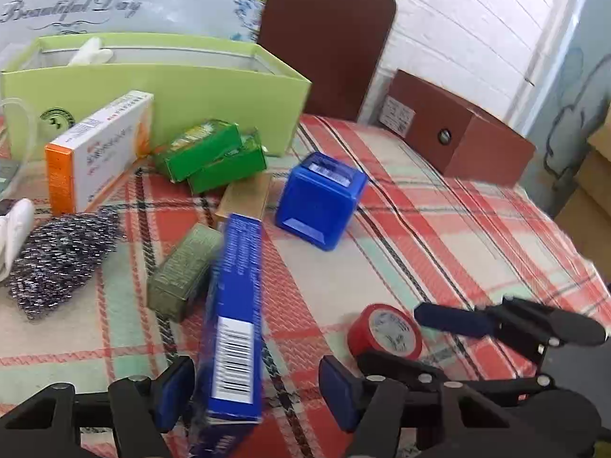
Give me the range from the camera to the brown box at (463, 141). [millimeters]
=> 414 mm
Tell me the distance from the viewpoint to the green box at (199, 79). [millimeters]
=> 261 mm
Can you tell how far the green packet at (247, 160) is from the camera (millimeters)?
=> 256 mm
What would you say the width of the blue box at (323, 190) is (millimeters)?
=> 54 mm
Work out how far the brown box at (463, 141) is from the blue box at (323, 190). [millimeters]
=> 328 mm
